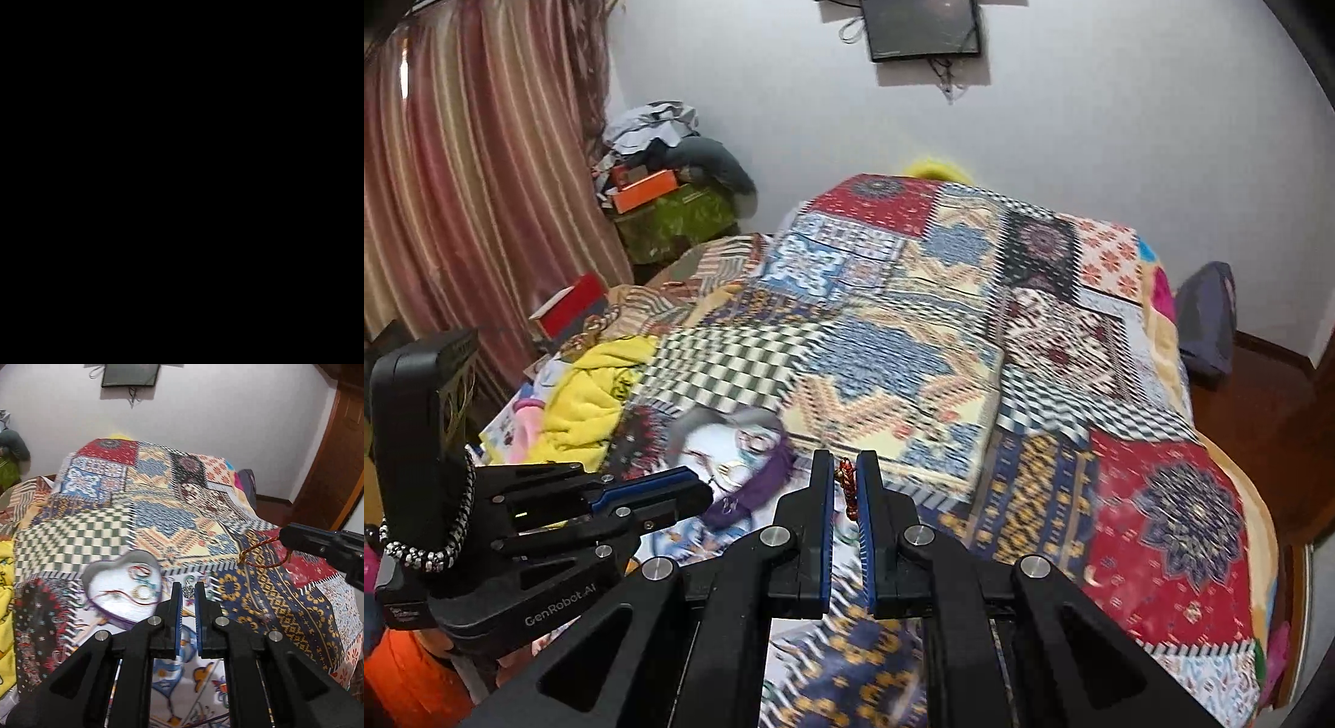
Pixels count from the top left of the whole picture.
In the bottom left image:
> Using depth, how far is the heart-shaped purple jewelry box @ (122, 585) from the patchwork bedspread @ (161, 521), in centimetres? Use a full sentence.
The real-world distance between the heart-shaped purple jewelry box @ (122, 585) and the patchwork bedspread @ (161, 521) is approximately 13.3 centimetres.
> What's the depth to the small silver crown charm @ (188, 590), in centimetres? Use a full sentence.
The small silver crown charm @ (188, 590) appears at a camera distance of 23.4 centimetres.
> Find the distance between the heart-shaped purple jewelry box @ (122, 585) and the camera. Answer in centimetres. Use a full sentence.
The camera sees the heart-shaped purple jewelry box @ (122, 585) at a depth of 19.4 centimetres.
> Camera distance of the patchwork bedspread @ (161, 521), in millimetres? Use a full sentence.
From the viewpoint of this photo, the patchwork bedspread @ (161, 521) is 286 millimetres away.
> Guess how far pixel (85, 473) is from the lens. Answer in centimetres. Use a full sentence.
From where the picture was taken, pixel (85, 473) is about 46.3 centimetres away.
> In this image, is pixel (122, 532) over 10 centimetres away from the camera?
Yes.
